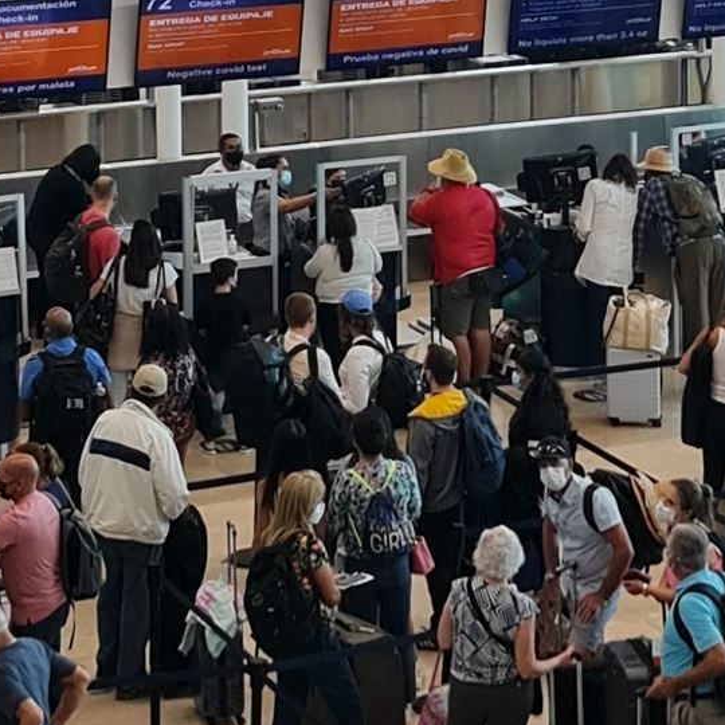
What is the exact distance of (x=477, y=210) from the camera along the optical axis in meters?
13.7

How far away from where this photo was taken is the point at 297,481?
29.5 ft

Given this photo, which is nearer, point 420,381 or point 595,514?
point 595,514

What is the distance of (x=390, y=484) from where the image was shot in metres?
9.66

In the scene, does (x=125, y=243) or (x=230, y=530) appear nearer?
(x=230, y=530)

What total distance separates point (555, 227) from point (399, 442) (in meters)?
1.91

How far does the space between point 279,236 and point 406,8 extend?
1.51m

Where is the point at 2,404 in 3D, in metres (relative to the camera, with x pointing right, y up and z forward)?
(-1.75, -0.21, 13.09)

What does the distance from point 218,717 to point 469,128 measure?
7211 mm

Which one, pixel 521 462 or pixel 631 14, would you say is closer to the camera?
pixel 521 462

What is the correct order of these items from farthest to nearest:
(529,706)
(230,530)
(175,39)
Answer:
1. (175,39)
2. (230,530)
3. (529,706)

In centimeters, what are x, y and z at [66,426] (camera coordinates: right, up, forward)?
(-125, -27, 1138)

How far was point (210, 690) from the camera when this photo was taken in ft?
32.8

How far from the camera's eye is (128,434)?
388 inches

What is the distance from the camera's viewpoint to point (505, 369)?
1395cm

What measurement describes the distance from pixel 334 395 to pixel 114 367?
2267mm

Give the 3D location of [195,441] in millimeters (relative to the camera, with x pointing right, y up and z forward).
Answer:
(-857, -403, 13826)

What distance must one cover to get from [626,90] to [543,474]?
332 inches

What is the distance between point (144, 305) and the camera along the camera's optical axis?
42.2 feet

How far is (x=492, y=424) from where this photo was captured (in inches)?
413

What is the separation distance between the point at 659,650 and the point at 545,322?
19.5 feet

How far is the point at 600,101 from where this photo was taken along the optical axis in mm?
17450

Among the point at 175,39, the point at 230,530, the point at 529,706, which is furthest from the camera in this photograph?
the point at 175,39
